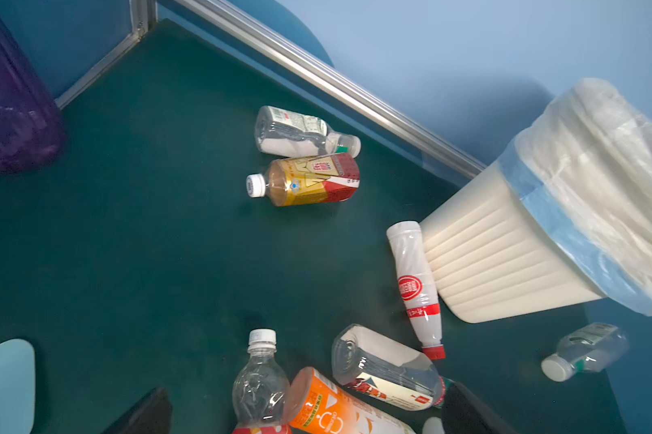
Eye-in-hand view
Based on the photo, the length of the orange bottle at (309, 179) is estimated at 179 mm.
